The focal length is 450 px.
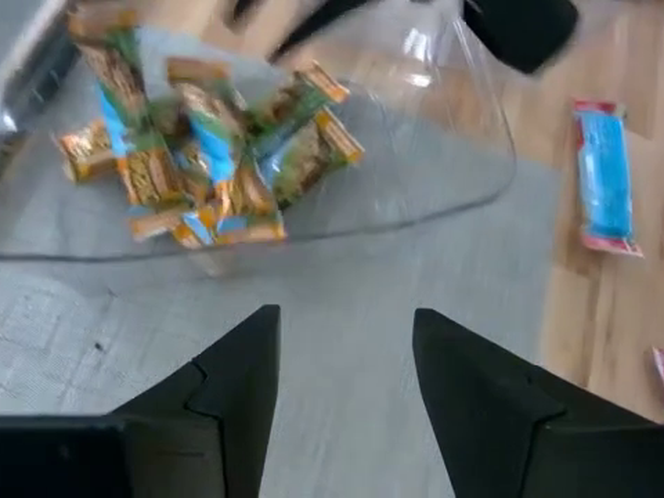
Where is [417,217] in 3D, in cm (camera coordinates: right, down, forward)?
(6.1, -2.3, 32.8)

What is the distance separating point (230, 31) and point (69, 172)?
0.17 meters

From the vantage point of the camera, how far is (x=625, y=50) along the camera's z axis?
1.394ft

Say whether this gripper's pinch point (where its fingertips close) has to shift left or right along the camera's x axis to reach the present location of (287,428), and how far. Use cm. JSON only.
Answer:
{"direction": "left", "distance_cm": 3.3}

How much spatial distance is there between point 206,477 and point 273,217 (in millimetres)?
228

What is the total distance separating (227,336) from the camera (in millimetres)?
86

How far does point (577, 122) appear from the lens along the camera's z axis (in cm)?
37.5

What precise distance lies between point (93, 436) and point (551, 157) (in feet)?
1.31

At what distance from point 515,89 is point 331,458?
327mm

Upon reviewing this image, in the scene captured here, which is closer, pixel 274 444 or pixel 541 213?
pixel 274 444

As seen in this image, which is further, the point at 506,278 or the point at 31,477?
the point at 506,278

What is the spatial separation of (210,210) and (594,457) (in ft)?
0.84

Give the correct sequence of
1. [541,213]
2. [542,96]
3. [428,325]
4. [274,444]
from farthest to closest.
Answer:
[542,96]
[541,213]
[274,444]
[428,325]

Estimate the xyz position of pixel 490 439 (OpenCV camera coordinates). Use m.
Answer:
(0.025, 0.030, 0.071)

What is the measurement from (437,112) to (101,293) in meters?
0.28

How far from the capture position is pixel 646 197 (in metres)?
0.37

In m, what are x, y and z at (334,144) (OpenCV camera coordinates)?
(0.001, -0.074, 0.317)

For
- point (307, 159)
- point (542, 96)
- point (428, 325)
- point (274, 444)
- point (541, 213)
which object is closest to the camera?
point (428, 325)

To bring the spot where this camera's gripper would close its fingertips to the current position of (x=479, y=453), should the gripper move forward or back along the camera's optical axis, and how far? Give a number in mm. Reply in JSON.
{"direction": "back", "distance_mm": 35}

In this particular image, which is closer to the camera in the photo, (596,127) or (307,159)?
(307,159)

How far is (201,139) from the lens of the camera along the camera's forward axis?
0.28 metres

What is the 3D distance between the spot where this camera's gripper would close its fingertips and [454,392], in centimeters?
3.2

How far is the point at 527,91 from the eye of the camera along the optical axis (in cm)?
38.7

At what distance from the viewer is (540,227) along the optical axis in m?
0.34

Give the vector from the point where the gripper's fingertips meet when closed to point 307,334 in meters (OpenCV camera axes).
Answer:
(-0.021, 0.034, 0.176)

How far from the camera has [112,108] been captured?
29.0 cm

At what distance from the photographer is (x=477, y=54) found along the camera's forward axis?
39.1cm
